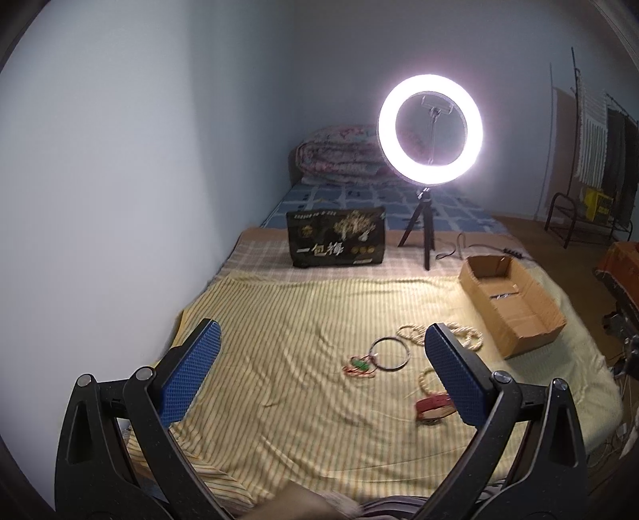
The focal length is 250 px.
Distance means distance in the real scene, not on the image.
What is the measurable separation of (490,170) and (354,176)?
126.9 centimetres

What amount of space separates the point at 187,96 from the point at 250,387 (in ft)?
1.95

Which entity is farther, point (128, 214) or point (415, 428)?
point (128, 214)

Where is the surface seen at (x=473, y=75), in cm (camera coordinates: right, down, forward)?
(115.4, -132.9, 121.3)

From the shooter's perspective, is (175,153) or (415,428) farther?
(175,153)

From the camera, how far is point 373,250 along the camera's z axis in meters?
0.60

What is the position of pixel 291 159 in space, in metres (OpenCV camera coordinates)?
(-0.156, -0.522, 1.303)

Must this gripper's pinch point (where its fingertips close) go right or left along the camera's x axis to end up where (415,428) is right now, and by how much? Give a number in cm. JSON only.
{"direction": "right", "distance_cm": 13.5}

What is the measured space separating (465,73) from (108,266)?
2.17 metres

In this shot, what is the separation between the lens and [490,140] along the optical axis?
1459mm

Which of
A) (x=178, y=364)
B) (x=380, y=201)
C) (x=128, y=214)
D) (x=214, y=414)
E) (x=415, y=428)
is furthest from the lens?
(x=380, y=201)

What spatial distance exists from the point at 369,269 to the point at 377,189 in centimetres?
77.4

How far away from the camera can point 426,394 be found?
0.31 m

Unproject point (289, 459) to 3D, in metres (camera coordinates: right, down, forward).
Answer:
(-0.040, 0.269, 0.235)

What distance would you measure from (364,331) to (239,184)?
1.864 feet

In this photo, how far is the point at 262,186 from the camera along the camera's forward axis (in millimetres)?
925

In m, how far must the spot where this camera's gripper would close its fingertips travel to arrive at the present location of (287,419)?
0.26

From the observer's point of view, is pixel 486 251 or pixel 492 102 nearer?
pixel 486 251

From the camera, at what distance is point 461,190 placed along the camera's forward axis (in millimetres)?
1286

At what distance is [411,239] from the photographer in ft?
2.39

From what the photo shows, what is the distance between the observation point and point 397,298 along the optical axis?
50.0cm

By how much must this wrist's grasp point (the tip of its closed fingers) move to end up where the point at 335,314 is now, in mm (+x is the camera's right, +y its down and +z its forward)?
(31, 86, 342)

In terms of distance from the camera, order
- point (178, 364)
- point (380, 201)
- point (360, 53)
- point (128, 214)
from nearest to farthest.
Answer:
point (178, 364) < point (128, 214) < point (380, 201) < point (360, 53)

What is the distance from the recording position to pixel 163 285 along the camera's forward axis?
1.346 ft

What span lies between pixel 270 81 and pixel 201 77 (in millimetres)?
549

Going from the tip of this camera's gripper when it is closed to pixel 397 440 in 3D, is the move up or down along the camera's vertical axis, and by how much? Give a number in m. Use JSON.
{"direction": "down", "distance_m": 0.220}

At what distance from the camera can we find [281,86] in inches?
39.93
